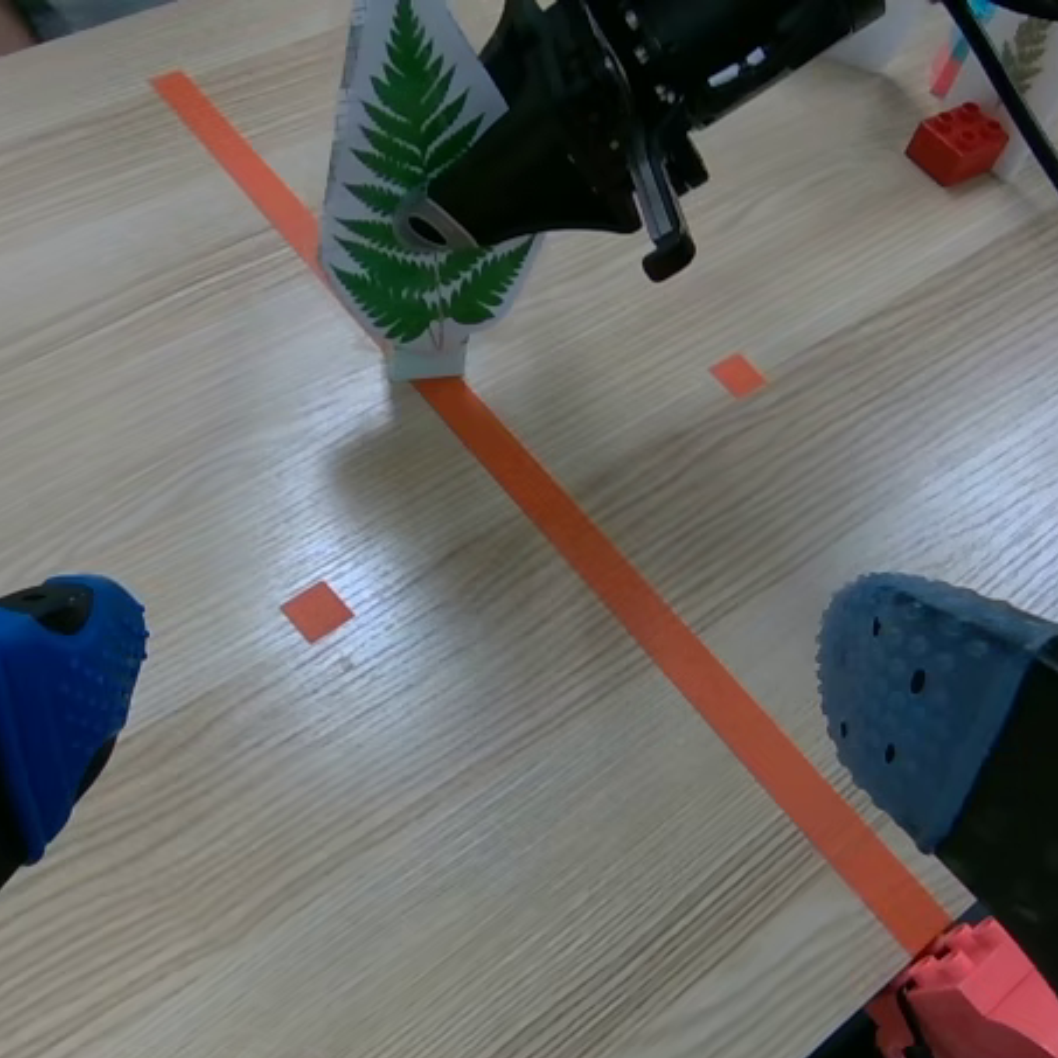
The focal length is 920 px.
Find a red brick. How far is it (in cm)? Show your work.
Position in the image: (958, 145)
Endpoints: (925, 119), (991, 168)
Apparent size = sqrt((991 - 925)^2 + (168 - 119)^2) = 82 px
Actual size: about 4.4 cm
Distance = focal length * actual size / apparent size = 920 * 4.4 / 82 = 49.4 cm
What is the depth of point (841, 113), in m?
0.507
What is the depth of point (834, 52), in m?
0.529
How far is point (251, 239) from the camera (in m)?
0.441
